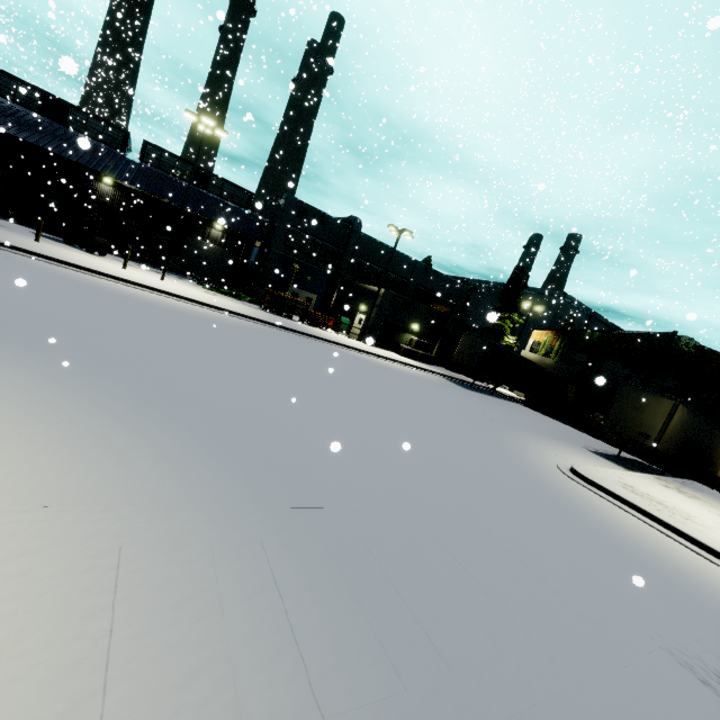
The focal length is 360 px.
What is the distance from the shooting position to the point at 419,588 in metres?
4.36

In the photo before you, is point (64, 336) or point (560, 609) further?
point (64, 336)

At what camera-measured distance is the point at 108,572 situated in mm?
3145

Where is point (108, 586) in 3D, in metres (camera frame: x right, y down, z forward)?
(-2.12, 1.91, 3.03)

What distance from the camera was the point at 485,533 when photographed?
6.33m

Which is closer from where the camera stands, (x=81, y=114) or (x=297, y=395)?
(x=297, y=395)

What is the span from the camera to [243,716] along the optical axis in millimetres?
2494

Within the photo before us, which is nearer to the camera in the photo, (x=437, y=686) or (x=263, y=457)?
(x=437, y=686)

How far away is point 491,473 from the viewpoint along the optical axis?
980 centimetres

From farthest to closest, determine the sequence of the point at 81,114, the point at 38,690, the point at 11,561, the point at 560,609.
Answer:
1. the point at 81,114
2. the point at 560,609
3. the point at 11,561
4. the point at 38,690

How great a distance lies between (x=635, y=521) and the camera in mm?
10273

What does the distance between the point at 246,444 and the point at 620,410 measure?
67.4 feet

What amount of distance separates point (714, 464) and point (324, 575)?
1209 inches

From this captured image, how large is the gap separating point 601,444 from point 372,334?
1854 centimetres

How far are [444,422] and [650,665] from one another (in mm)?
9421

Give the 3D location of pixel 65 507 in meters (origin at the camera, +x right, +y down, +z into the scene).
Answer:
(-2.98, 1.50, 3.65)

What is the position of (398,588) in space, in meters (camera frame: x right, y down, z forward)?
(0.46, 2.70, 4.24)

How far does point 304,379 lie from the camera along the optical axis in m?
12.4

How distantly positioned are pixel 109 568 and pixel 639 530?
471 inches

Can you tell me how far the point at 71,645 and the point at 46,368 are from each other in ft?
18.3

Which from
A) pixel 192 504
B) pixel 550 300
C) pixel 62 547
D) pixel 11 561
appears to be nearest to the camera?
pixel 11 561

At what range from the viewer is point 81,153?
27578 mm

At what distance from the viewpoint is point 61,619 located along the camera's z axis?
8.73 feet
